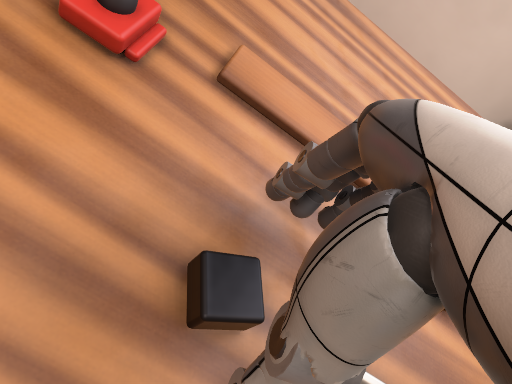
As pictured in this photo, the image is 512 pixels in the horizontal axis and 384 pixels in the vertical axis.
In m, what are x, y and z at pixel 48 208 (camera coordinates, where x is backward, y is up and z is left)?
(-0.184, -0.008, 0.099)

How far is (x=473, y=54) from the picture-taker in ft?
3.483

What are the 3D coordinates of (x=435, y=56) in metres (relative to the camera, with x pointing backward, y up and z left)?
(-1.097, 0.386, -0.511)

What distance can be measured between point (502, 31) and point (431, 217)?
1.182 meters

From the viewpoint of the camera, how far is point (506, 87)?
3.592 feet

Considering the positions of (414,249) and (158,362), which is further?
(158,362)

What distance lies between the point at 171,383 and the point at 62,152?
12.7 centimetres

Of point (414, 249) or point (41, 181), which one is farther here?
point (41, 181)

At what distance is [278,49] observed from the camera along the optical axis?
0.356 m

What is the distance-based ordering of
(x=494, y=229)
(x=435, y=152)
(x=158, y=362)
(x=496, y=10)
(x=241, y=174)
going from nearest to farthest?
(x=494, y=229) < (x=435, y=152) < (x=158, y=362) < (x=241, y=174) < (x=496, y=10)

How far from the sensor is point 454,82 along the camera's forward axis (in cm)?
113.1

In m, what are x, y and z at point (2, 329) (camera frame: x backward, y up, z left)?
(-0.153, -0.055, 0.101)

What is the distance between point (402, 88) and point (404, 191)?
406mm

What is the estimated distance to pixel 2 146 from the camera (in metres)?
0.187

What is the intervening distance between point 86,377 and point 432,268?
14.9cm

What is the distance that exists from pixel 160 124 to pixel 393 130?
0.561ft

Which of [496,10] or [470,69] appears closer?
[496,10]

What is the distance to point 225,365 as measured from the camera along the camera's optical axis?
0.192 m

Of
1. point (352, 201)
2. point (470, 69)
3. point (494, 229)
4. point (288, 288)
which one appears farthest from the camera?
point (470, 69)

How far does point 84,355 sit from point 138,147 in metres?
0.115

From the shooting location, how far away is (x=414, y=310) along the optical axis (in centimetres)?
8.3

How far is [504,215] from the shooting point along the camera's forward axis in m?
0.062

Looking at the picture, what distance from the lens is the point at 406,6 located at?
1031 mm
